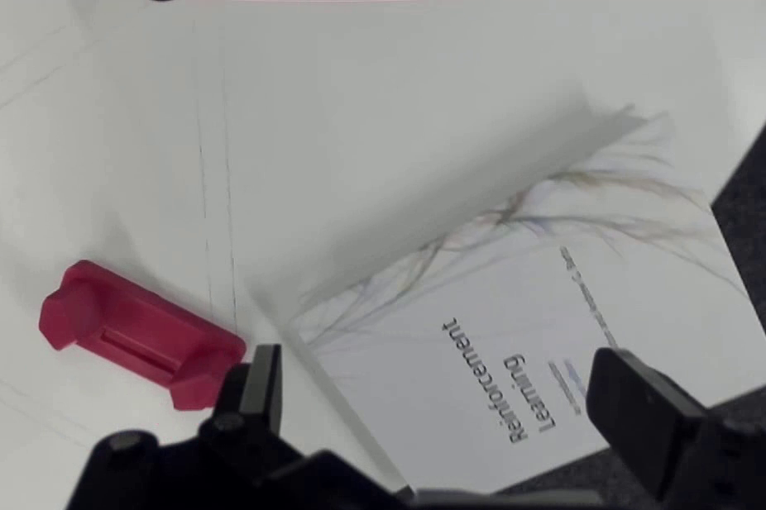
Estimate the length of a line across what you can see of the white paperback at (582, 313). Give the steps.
Physical span ≈ 23.5 cm
Edge pixels: (362, 421), (725, 244)
Span in the image = √((725 − 362)² + (421 − 244)²) = 404 px
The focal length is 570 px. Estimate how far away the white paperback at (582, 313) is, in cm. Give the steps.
Distance = focal length × physical span / span in the image = 570 × 23.5 / 404 = 33.2 cm
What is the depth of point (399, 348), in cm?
35.7
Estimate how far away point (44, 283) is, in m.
0.419
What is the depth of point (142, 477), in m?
0.099
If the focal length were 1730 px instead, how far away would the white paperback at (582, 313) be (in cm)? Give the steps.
Distance = focal length × physical span / span in the image = 1730 × 23.5 / 404 = 100.6 cm
